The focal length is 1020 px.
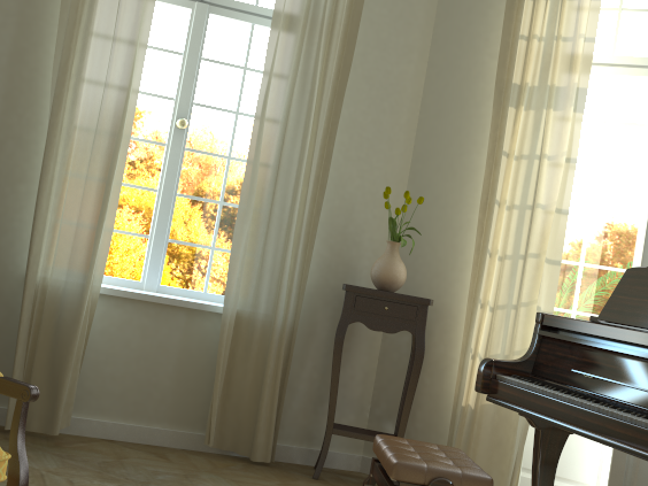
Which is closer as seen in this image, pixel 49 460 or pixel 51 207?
pixel 49 460

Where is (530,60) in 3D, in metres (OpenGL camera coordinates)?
(1.20, 1.07, -6.02)

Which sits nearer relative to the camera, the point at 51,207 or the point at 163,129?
the point at 51,207

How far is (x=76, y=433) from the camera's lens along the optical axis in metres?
5.80

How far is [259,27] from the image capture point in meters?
6.43

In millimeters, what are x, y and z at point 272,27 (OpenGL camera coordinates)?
(-300, 1273, -5944)

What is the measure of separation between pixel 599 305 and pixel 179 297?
250 centimetres

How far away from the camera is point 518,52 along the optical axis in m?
6.03

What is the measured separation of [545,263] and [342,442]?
1.65m

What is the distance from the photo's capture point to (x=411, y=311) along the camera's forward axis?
591 cm

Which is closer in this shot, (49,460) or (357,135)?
(49,460)

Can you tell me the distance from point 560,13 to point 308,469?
3047 millimetres

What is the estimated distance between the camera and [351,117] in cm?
631

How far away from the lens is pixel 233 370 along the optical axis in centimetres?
601

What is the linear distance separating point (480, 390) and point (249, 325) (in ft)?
5.76

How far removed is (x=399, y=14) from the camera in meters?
6.39

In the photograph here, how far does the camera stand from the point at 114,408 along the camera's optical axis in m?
5.89

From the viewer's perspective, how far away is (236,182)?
641 cm

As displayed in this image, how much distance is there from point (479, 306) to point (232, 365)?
58.1 inches

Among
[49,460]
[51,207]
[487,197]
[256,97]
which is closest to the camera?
[49,460]

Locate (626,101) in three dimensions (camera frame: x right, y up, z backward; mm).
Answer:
(1808, 851, -6226)

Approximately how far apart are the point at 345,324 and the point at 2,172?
7.01 feet

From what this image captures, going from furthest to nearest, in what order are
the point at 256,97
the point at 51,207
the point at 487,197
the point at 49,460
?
1. the point at 256,97
2. the point at 487,197
3. the point at 51,207
4. the point at 49,460
